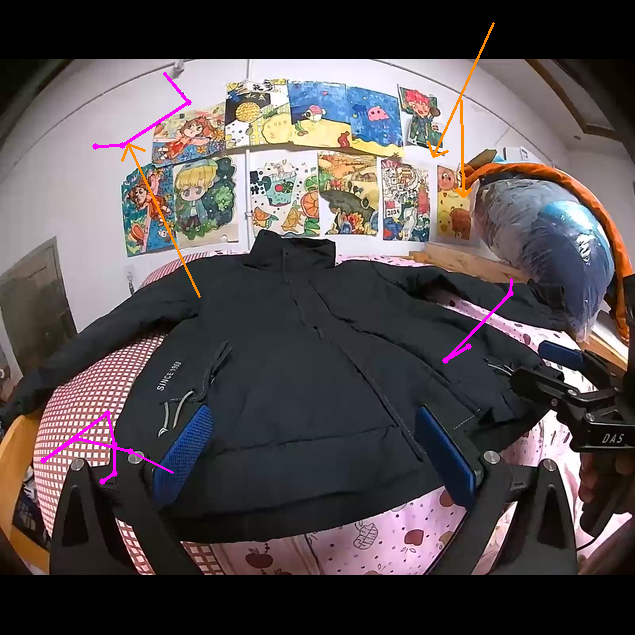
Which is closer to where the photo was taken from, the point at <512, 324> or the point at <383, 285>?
the point at <512, 324>
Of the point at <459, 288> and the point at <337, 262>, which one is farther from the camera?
the point at <337, 262>
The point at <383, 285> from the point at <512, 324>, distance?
around 0.308 metres
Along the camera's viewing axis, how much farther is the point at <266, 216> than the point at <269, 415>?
around 0.671 metres
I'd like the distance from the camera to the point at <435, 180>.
around 0.883 metres
